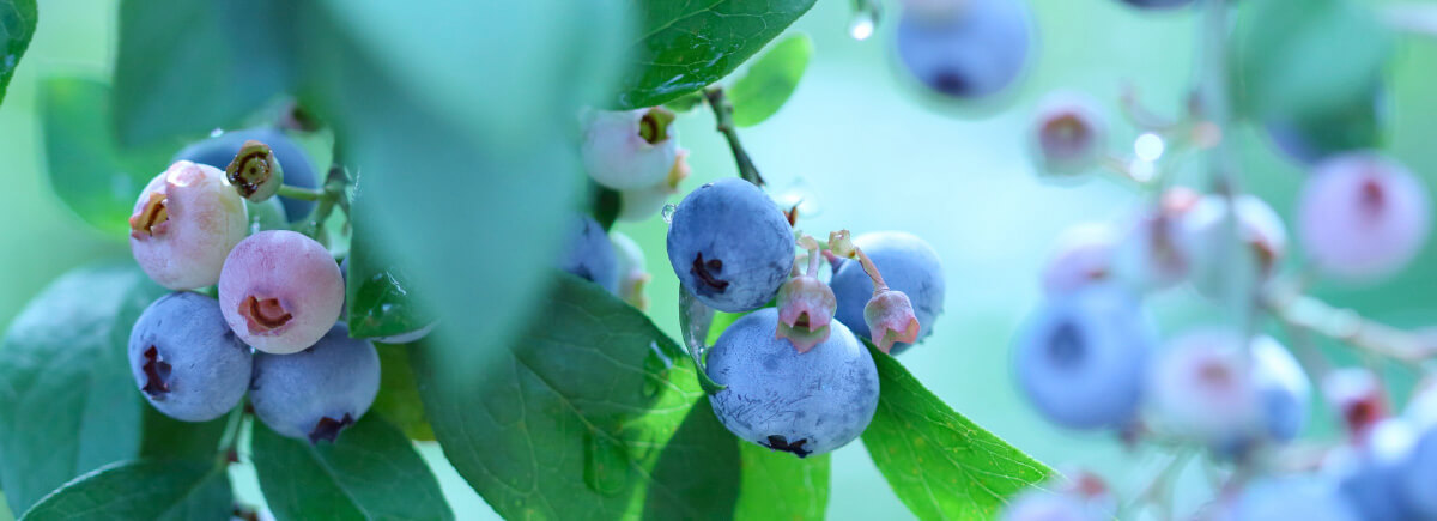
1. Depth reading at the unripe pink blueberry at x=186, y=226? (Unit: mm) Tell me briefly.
130 mm.
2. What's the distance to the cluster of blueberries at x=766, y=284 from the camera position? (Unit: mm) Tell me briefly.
The cluster of blueberries at x=766, y=284 sits about 134 mm away.
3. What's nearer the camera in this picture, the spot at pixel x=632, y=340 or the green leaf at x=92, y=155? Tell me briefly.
That would be the spot at pixel x=632, y=340.
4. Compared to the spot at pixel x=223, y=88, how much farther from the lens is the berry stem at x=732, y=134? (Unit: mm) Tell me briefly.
The berry stem at x=732, y=134 is farther by 58 mm.
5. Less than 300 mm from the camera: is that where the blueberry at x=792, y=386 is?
Yes.
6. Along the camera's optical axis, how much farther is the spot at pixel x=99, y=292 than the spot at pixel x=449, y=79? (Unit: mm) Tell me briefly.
Approximately 92 mm.
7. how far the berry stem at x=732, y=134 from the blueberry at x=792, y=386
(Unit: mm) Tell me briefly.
It's about 29 mm.
